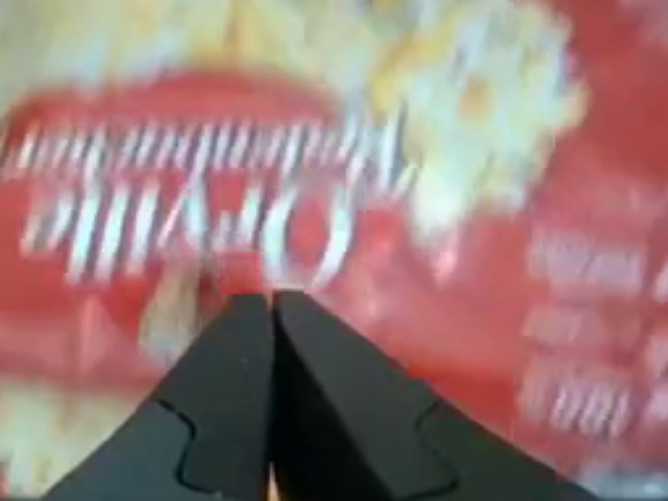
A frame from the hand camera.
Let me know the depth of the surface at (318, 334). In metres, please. About 0.091 m
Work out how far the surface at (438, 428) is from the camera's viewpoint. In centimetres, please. About 7.2 cm
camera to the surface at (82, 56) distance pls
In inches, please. About 4.8 in
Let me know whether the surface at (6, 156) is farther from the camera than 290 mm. No
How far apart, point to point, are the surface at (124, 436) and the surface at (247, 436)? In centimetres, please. About 1.0 cm
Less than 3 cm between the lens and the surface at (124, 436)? No
